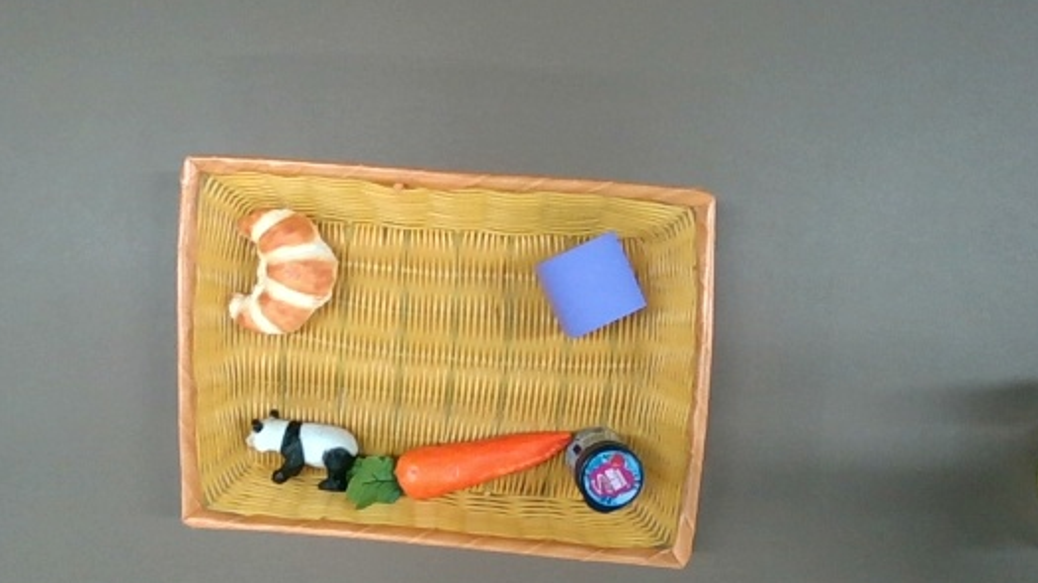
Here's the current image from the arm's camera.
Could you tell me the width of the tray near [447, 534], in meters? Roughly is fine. I'd say 0.28 m.
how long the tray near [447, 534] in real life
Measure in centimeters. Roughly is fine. Roughly 40 cm at its longest.
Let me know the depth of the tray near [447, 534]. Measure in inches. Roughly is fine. Depth: 23 in.
